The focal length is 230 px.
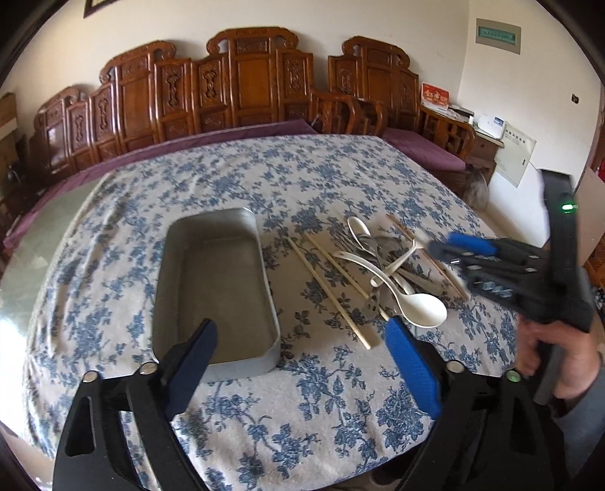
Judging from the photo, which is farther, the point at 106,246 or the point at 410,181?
the point at 410,181

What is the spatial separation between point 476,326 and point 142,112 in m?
1.631

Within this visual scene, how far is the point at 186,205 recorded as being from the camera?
1.303 feet

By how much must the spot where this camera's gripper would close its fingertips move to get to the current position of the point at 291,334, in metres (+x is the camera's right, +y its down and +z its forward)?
(-0.012, 0.050, 0.115)

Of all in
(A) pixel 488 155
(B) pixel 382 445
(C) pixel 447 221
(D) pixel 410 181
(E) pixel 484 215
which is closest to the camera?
(B) pixel 382 445

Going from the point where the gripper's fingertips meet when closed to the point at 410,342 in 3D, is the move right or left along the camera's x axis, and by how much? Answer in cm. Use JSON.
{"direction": "right", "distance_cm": 4.8}

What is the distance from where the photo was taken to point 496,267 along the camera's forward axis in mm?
129

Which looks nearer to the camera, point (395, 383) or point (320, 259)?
point (395, 383)

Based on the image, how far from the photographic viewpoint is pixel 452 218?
42.5 cm

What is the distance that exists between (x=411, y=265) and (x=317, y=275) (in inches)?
5.80

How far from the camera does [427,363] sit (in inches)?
2.89

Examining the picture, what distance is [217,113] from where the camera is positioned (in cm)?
106.3

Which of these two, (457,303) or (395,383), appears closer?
(395,383)

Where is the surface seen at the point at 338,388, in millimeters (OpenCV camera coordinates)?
(37, 132, 204)

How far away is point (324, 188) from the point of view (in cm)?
45.9

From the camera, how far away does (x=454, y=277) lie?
0.310 m

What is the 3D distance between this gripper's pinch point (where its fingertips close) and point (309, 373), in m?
0.119

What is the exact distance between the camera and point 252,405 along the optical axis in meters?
0.188

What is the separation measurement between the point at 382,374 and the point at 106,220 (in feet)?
1.827

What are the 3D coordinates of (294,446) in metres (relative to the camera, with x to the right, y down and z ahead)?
(-0.007, 0.174, 0.161)

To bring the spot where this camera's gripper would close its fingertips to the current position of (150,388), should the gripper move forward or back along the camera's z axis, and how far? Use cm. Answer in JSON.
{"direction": "back", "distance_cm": 7.2}

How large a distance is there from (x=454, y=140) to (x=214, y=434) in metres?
1.652

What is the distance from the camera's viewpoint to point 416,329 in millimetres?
251

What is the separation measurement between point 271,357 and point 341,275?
0.507 ft

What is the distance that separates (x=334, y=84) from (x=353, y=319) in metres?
1.436

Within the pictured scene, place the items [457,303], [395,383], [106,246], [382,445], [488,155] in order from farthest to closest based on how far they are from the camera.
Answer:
1. [488,155]
2. [106,246]
3. [457,303]
4. [395,383]
5. [382,445]

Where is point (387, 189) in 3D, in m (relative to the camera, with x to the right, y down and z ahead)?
(0.188, -0.150, 0.477)
